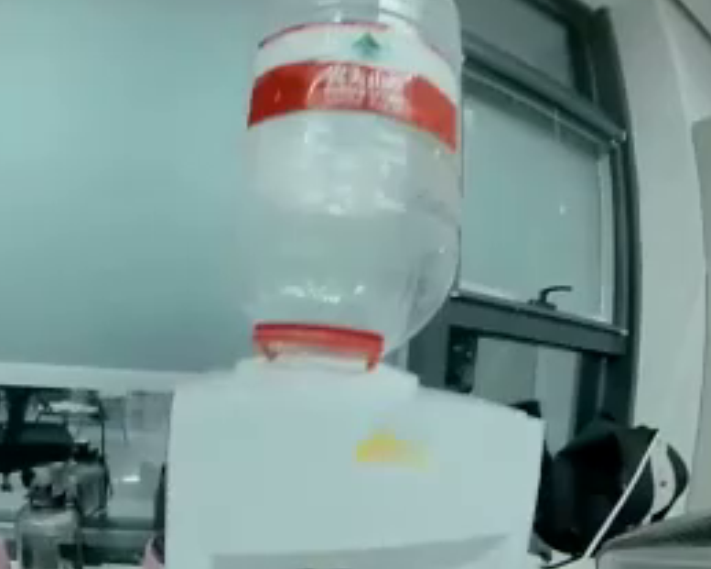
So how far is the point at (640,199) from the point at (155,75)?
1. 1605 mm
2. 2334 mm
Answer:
1.
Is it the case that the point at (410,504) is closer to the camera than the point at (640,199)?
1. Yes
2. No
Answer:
1.
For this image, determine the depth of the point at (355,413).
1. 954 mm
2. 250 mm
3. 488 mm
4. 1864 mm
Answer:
2.
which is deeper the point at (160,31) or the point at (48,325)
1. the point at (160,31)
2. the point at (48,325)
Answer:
1.
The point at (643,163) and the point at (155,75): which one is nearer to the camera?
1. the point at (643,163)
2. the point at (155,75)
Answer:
2.
